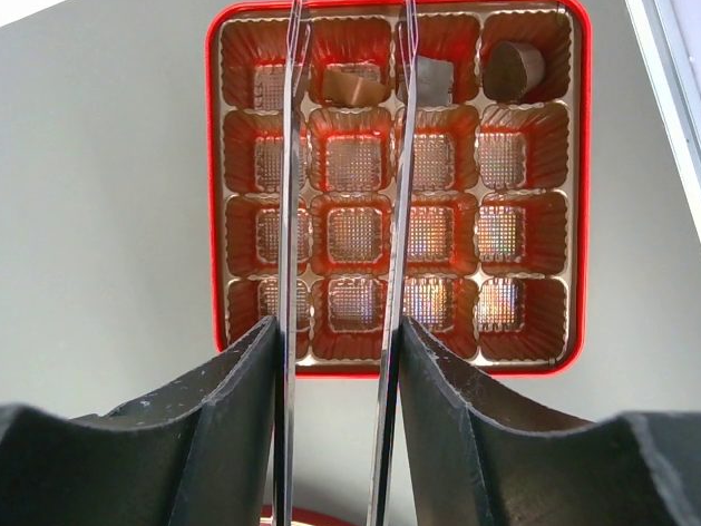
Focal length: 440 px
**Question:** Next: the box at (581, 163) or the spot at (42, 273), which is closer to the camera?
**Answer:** The box at (581, 163)

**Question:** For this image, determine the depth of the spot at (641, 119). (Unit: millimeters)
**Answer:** 260 millimeters

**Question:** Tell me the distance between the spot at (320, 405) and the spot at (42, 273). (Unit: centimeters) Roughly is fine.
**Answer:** 20 centimeters

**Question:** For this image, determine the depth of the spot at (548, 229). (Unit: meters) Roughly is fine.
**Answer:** 0.23 meters

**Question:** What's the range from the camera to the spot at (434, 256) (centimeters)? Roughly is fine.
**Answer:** 26 centimeters

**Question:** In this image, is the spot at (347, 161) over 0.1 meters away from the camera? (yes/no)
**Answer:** Yes

